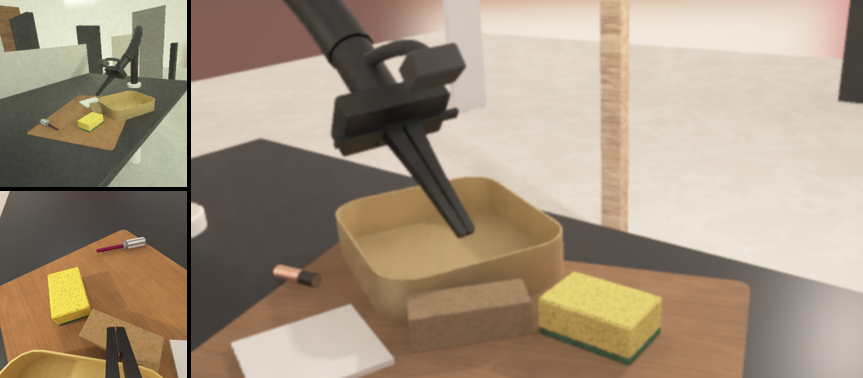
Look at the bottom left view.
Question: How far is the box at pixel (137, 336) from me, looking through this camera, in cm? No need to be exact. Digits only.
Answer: 16

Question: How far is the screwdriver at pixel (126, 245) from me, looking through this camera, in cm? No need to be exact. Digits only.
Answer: 29

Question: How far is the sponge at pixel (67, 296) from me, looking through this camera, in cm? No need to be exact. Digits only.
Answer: 20

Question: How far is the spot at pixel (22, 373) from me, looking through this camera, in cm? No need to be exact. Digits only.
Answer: 18

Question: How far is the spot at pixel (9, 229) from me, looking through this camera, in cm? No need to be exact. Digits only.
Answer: 41

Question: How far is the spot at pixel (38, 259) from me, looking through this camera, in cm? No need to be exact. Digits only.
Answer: 32

